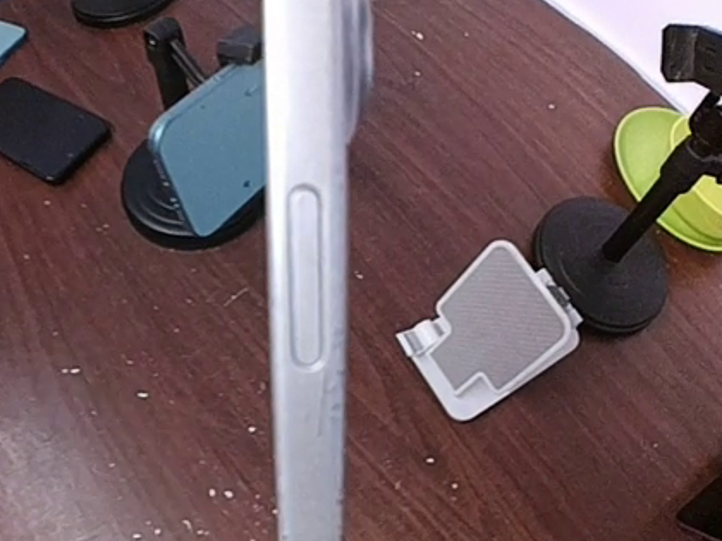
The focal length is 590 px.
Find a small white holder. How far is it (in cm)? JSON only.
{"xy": [504, 325], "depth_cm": 30.0}
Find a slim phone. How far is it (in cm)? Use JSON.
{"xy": [205, 141], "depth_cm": 24.9}
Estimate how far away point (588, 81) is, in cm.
48.0
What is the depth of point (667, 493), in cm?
32.6
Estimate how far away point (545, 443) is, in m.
0.343
